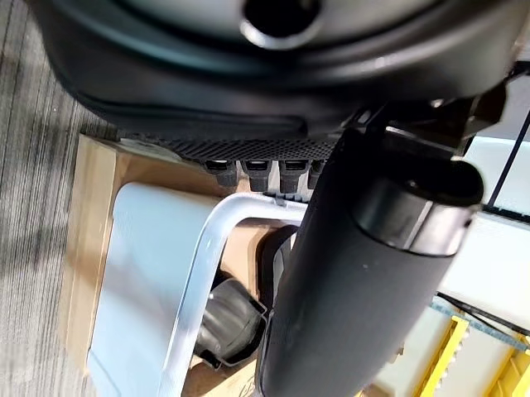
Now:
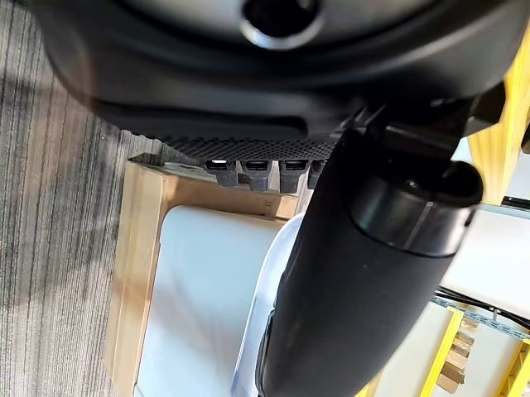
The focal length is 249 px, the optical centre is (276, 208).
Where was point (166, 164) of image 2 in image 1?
[122, 140]
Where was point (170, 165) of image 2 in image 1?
[126, 142]
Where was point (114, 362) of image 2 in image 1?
[67, 332]
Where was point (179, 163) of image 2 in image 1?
[137, 140]
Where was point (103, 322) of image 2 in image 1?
[56, 294]
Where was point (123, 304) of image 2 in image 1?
[76, 275]
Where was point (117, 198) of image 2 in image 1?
[69, 172]
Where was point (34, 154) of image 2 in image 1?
out of view
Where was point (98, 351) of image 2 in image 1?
[51, 321]
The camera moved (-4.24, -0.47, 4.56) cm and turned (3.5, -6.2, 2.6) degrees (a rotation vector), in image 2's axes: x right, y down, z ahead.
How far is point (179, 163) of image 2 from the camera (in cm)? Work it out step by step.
Match in image 1: (137, 140)
Lens distortion: small
Without the rotation = (137, 140) rotated by (-3.5, 6.2, -2.6) degrees = (170, 165)
Shift in x = 170 - 179 = -9 px, too small to triangulate
Depth ~ 59.6 cm
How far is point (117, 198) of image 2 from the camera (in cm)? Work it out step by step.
Match in image 1: (69, 172)
Lens distortion: small
Without the rotation = (69, 172) rotated by (-3.5, 6.2, -2.6) degrees = (111, 198)
Shift in x = 111 - 117 = -6 px, too small to triangulate
Depth ~ 52.5 cm
